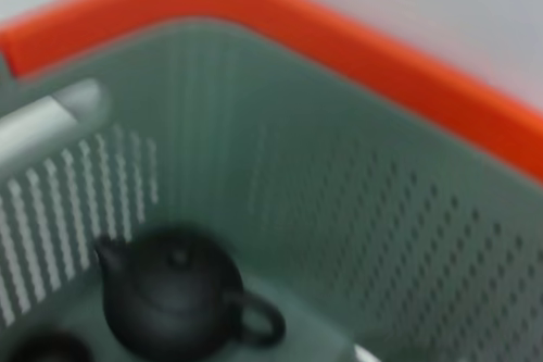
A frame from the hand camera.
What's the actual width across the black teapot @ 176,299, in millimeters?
79 millimeters
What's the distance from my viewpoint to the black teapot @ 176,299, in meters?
0.351 meters
